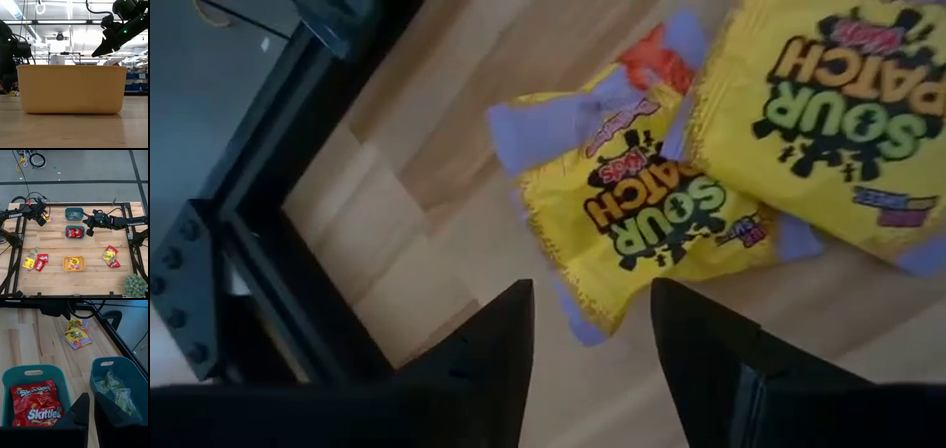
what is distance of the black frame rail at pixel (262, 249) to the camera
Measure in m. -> Along the camera's viewing axis, the black frame rail at pixel (262, 249) is 0.163 m out.
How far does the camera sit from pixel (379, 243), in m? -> As far as I can tell, pixel (379, 243) is 0.163 m from the camera.
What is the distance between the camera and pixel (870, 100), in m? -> The z-distance from the camera to pixel (870, 100) is 0.097 m.
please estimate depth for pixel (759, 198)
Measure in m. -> Looking through the camera, pixel (759, 198) is about 0.106 m away.
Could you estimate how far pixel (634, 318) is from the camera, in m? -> Pixel (634, 318) is at a depth of 0.130 m.
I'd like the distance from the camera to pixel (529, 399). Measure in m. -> Seen from the camera, pixel (529, 399) lies at a depth of 0.146 m.
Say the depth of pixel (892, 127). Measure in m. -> In camera coordinates, pixel (892, 127) has a depth of 0.095 m.
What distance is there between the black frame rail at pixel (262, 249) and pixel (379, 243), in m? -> The estimated distance from pixel (379, 243) to the black frame rail at pixel (262, 249) is 0.048 m.
